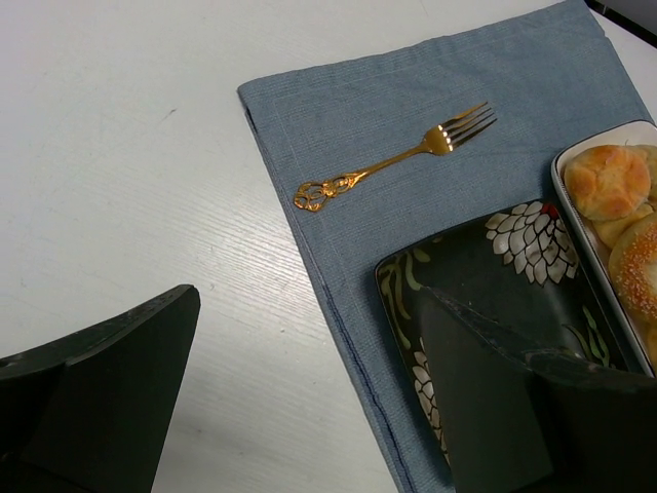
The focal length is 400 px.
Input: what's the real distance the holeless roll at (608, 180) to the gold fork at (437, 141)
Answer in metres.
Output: 0.148m
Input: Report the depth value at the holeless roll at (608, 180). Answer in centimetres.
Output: 34.5cm
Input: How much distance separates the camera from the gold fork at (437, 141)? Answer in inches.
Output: 14.7in
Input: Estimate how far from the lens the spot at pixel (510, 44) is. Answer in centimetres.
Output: 41.9cm
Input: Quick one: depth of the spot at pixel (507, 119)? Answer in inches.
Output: 15.6in
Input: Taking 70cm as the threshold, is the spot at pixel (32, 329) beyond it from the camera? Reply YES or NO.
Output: NO
